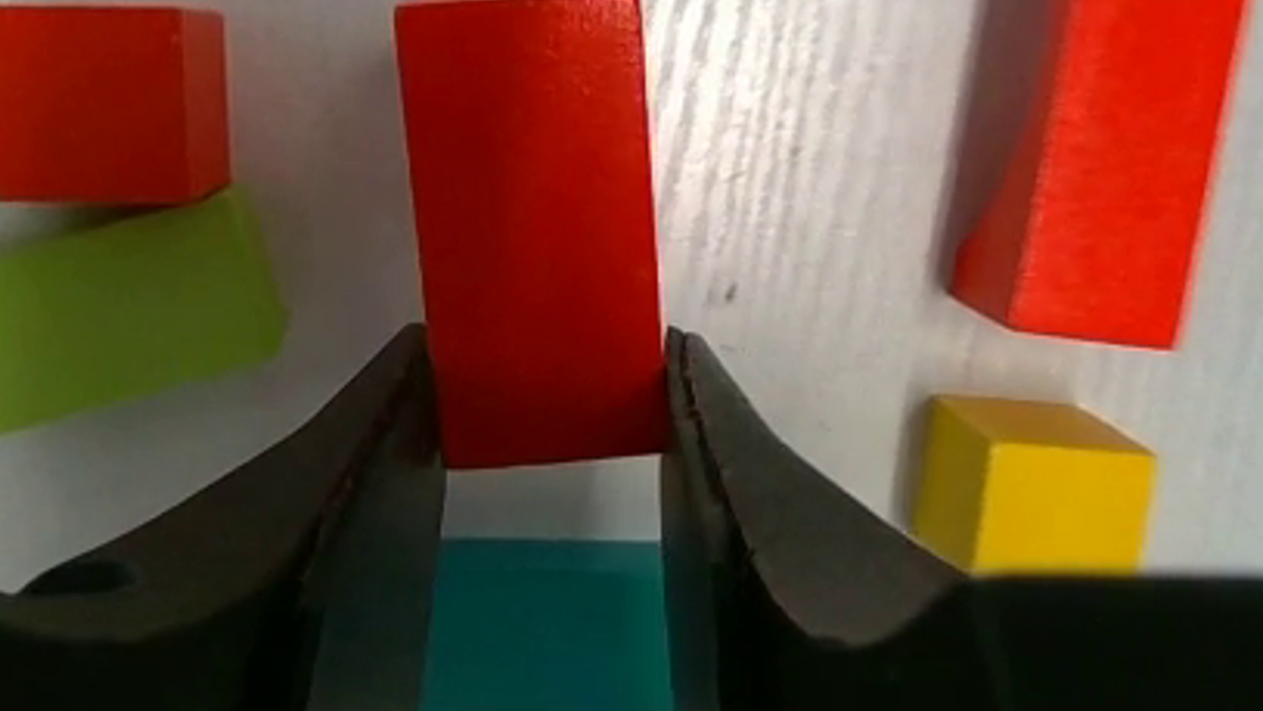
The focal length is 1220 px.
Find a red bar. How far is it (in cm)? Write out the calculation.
Location: (522, 76)
Opposite edges: (419, 232), (654, 216)
Apparent size = sqrt((654 - 419)^2 + (232 - 216)^2) = 236 px
Physical size ≈ 2.5 cm
Distance from the camera = focal length * physical size / apparent size = 1220 * 2.5 / 236 = 12.9 cm
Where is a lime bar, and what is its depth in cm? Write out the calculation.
Location: (88, 318)
Opposite edges: (63, 238), (108, 402)
Apparent size = sqrt((108 - 63)^2 + (402 - 238)^2) = 170 px
Physical size ≈ 2.4 cm
Distance from the camera = focal length * physical size / apparent size = 1220 * 2.4 / 170 = 17.2 cm
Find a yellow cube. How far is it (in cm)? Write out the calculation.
Location: (1031, 485)
Opposite edges: (924, 480), (1146, 500)
Apparent size = sqrt((1146 - 924)^2 + (500 - 480)^2) = 223 px
Physical size ≈ 3.1 cm
Distance from the camera = focal length * physical size / apparent size = 1220 * 3.1 / 223 = 17.0 cm
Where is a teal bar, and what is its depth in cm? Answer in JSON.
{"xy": [550, 634], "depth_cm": 18.1}
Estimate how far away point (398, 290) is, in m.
0.18
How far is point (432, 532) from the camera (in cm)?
12.6
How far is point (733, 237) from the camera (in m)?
0.19
